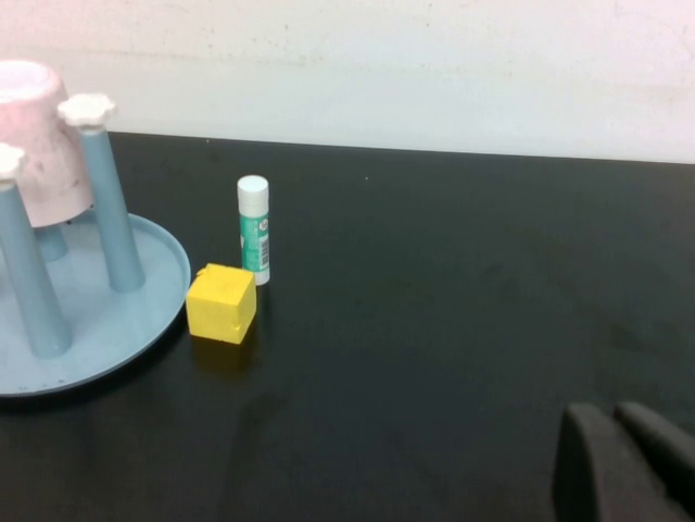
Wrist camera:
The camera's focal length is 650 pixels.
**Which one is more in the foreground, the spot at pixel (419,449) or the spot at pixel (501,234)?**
spot at pixel (419,449)

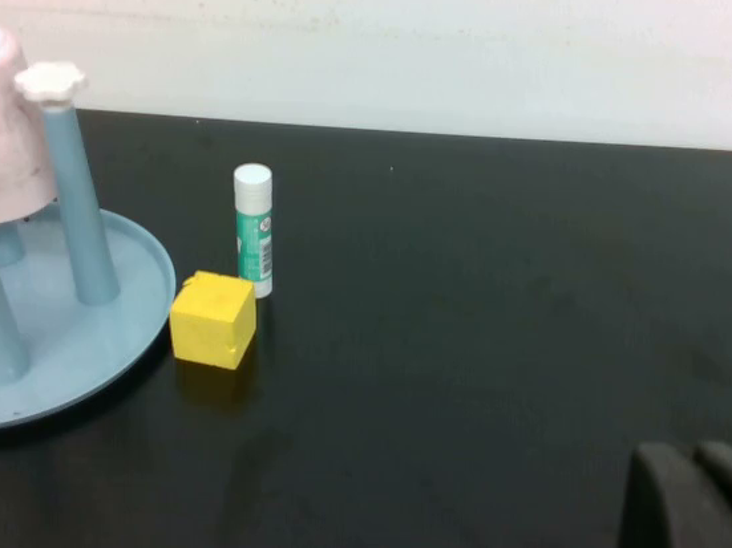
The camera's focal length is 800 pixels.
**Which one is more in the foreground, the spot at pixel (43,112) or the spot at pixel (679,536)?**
spot at pixel (679,536)

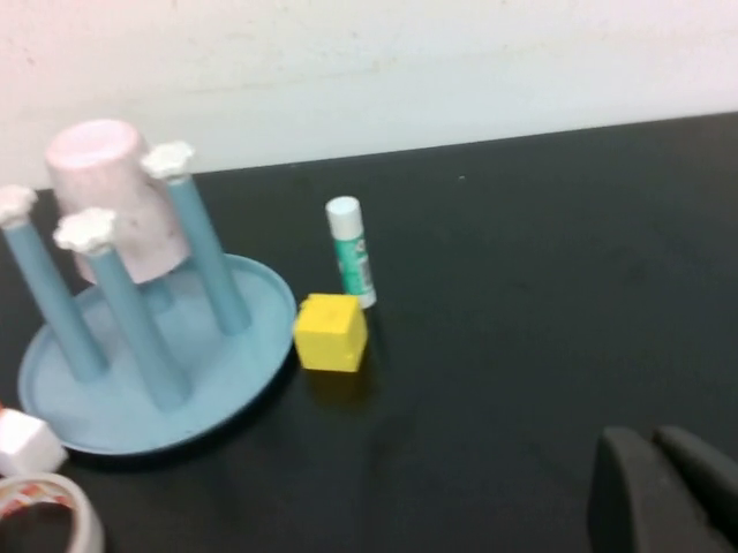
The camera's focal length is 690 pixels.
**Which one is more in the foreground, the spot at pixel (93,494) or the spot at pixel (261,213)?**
spot at pixel (93,494)

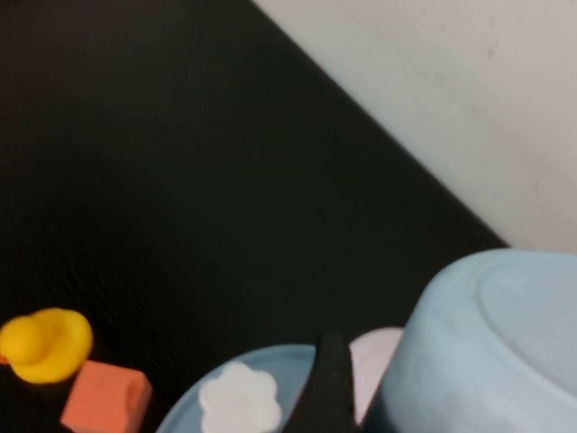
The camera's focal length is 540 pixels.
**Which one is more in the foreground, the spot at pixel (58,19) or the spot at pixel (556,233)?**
spot at pixel (556,233)

